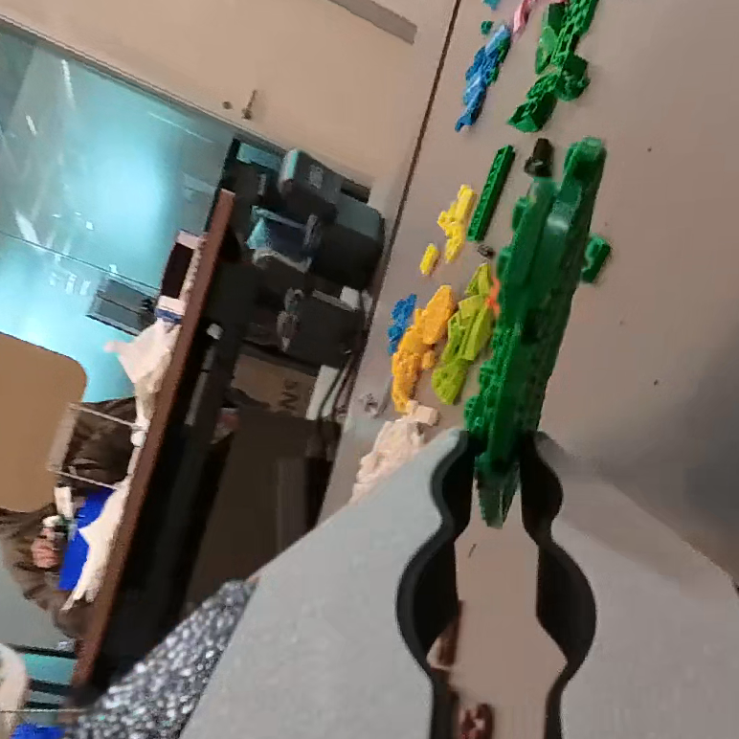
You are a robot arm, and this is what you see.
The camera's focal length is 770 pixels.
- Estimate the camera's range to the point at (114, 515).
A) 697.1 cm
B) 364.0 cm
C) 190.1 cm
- C
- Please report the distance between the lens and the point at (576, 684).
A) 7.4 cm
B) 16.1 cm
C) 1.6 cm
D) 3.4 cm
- A
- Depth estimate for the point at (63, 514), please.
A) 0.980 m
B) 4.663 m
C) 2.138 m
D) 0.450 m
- C
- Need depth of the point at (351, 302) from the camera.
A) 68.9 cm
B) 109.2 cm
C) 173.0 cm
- A
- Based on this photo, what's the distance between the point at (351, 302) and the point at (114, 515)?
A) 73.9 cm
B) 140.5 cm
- B
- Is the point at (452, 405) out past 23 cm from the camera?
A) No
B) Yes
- B
